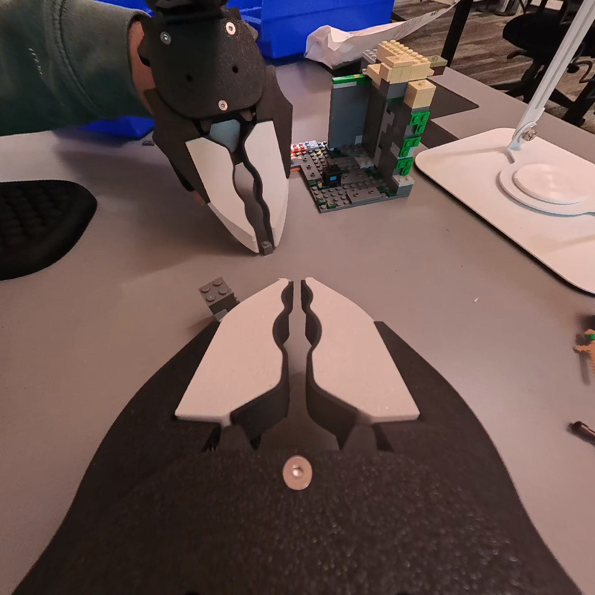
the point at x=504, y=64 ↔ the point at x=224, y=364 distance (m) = 3.700
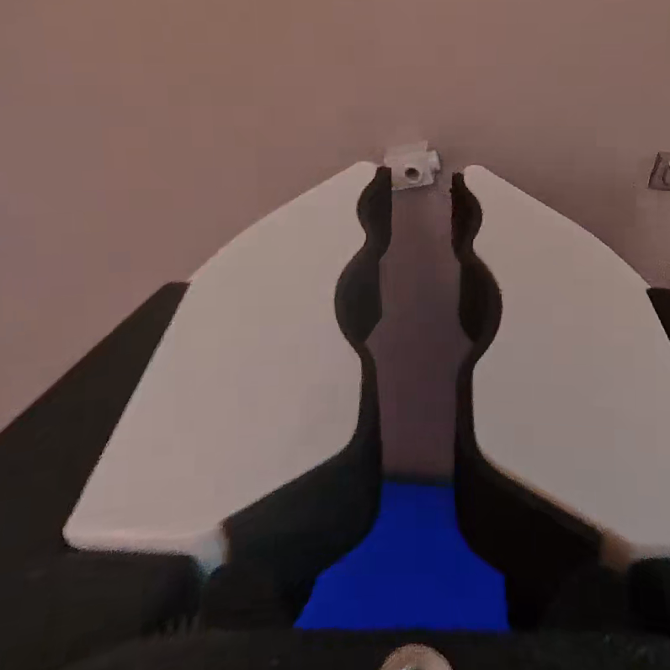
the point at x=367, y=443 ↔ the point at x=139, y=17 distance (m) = 0.119
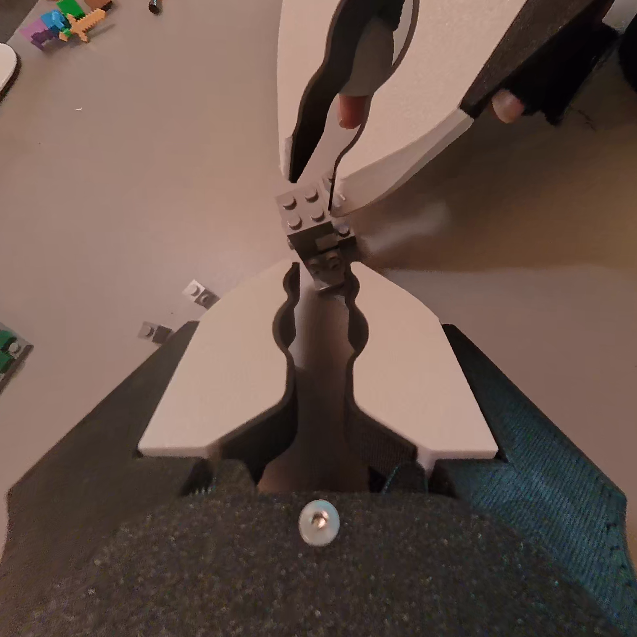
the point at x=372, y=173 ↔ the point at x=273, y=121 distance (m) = 0.107
